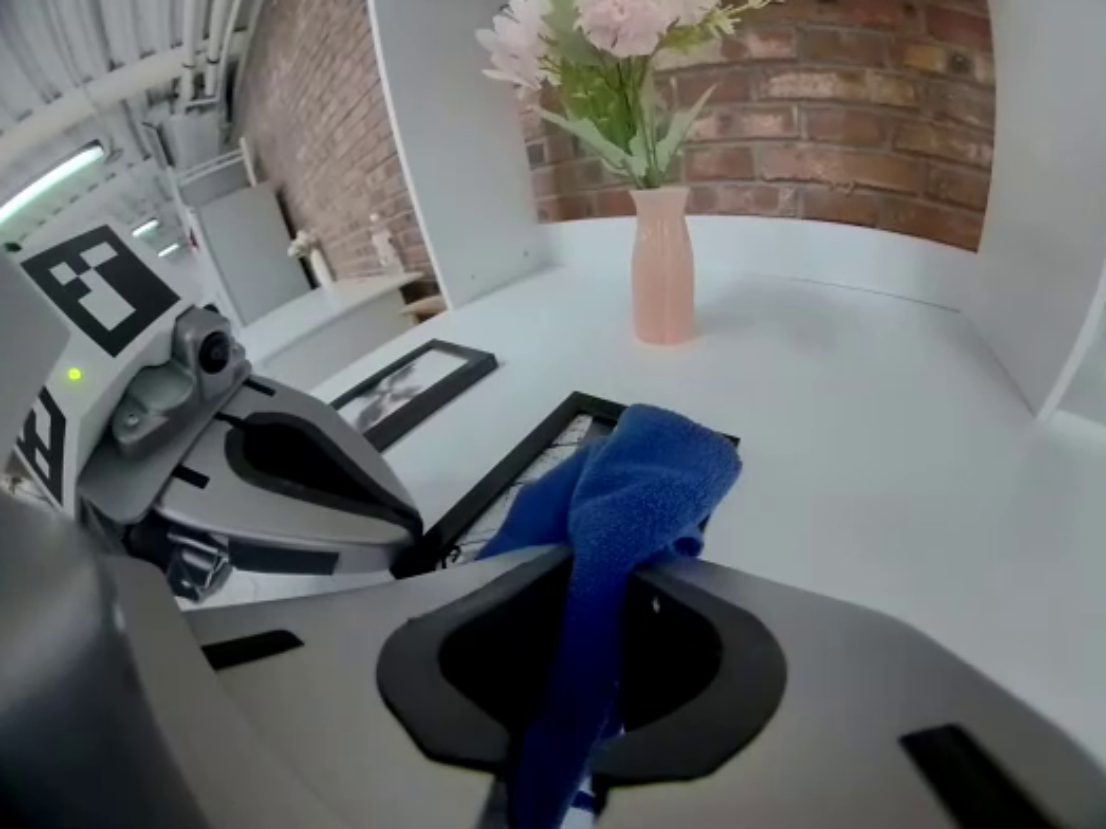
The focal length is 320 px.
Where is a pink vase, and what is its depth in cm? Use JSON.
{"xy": [662, 256], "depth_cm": 24.1}
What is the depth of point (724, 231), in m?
0.41
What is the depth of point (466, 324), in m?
0.40
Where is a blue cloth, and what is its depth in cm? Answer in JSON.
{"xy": [629, 500], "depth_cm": 9.7}
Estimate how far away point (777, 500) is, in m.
0.14
